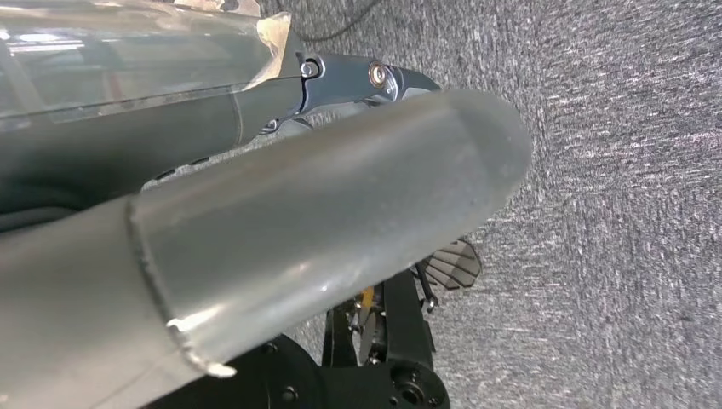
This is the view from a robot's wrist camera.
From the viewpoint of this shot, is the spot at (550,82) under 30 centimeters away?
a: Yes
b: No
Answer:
a
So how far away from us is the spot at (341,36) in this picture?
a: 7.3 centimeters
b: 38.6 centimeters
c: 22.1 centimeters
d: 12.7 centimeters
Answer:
c
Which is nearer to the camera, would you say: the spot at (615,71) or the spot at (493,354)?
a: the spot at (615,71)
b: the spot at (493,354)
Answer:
a
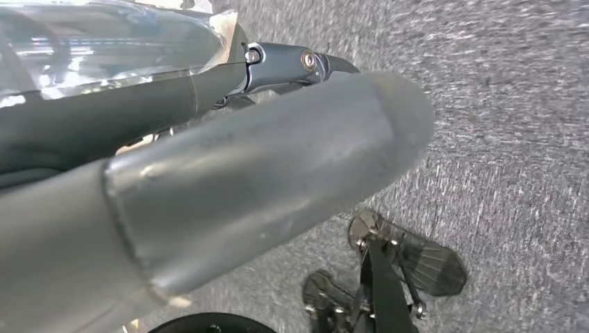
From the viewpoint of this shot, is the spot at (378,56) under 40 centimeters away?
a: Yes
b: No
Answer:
a
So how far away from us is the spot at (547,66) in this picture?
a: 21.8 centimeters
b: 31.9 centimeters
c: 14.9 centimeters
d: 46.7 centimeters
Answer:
c
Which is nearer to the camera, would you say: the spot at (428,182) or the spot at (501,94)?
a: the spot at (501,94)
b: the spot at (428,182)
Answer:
a
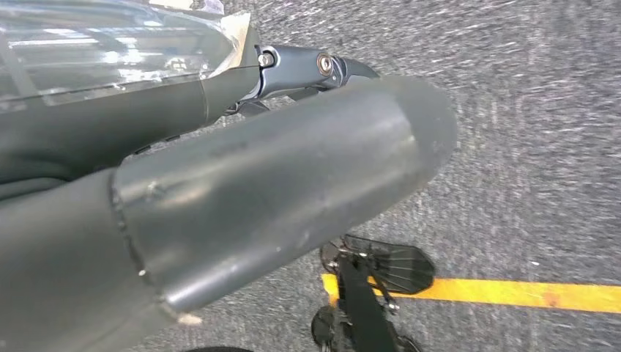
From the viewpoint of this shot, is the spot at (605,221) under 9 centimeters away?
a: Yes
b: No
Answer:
b
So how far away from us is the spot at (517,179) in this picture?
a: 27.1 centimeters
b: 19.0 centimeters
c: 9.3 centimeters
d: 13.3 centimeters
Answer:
b
